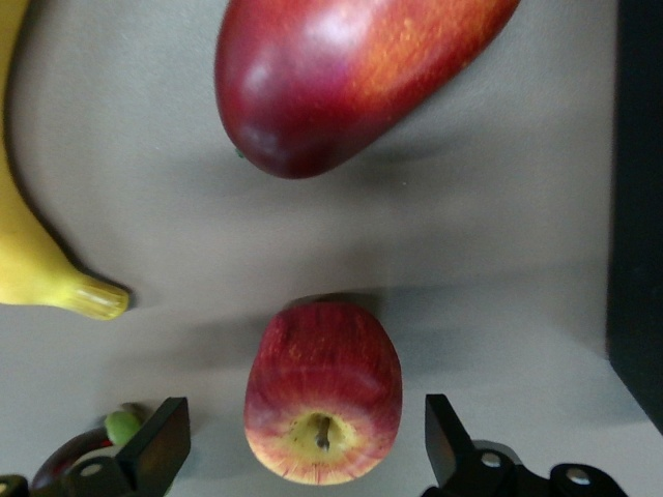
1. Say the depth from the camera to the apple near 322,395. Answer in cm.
About 15.1 cm.
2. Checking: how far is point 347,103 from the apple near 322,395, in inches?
Roughly 4.1 in.
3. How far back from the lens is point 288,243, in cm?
Depth: 18.6 cm.
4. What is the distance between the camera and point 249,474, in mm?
250 mm.
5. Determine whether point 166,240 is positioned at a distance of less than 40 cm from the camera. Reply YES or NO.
YES
